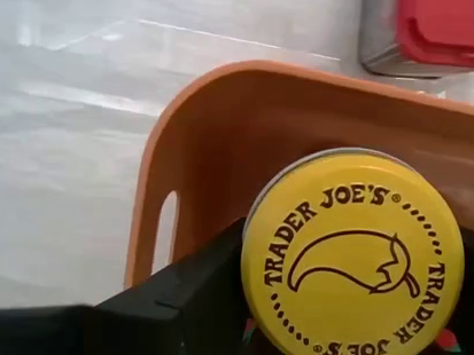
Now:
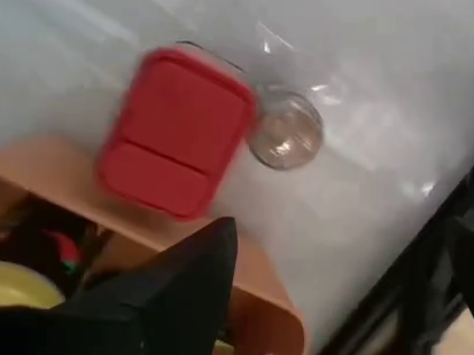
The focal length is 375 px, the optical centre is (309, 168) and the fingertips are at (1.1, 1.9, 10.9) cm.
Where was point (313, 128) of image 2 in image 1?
out of view
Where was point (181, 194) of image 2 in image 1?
out of view
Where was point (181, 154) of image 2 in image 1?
out of view
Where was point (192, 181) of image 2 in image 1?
out of view
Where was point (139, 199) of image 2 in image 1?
[469, 47]
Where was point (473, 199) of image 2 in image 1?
out of view
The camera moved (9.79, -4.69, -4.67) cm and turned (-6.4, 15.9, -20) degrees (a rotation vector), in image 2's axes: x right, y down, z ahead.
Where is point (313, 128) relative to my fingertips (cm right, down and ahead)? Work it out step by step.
Match in image 1: out of view, so can't triangulate
Depth by eye ≈ 18.7 cm
Right of the camera = (x − centre x) × depth / focal length = (313 − 309) × 18.7 / 375 = 0.2 cm
Down from the camera = (y − centre y) × depth / focal length = (128 − 168) × 18.7 / 375 = -2.0 cm
From the fingertips = (right, down, depth) − fingertips = (0.2, -2.0, 18.7) − (1.1, 1.9, 10.9) = (-0.9, -3.9, 7.8) cm
Between the fingers? no
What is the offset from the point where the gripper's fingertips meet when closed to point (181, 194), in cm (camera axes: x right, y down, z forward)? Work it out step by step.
Match in image 1: out of view, so can't triangulate
Depth by eye ≈ 16.0 cm
Right of the camera = (x − centre x) × depth / focal length = (181 − 309) × 16.0 / 375 = -5.5 cm
Down from the camera = (y − centre y) × depth / focal length = (194 − 168) × 16.0 / 375 = 1.1 cm
From the fingertips = (right, down, depth) − fingertips = (-5.5, 1.1, 16.0) − (1.1, 1.9, 10.9) = (-6.6, -0.8, 5.1) cm
Between the fingers? no
